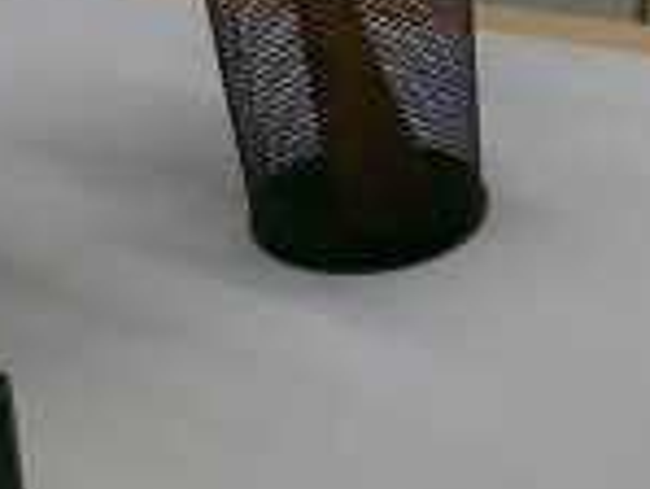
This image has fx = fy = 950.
### What depth does the camera see the brush handle at pixel <351, 106> at (centimetres)? Number only.
28.3

### Depth check: is the point at <207, 447> in front of the point at <390, 211> from the camera's point of view?
yes

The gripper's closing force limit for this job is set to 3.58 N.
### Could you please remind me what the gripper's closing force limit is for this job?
The gripper's closing force limit for this job is 3.58 N.

### What is the depth value of the cup at pixel <438, 24> (centimetres)? Number only.
28.0

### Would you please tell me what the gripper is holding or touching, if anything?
The gripper does not appear to be holding or touching anything in view.

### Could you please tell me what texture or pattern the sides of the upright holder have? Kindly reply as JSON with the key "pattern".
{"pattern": "mesh"}

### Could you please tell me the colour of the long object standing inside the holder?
The long object inside the holder is brown.

### Give me the difference in range between the point at <250, 67> and the point at <229, 447>, the first being farther. Measure in centimetres. Number only.
4.6

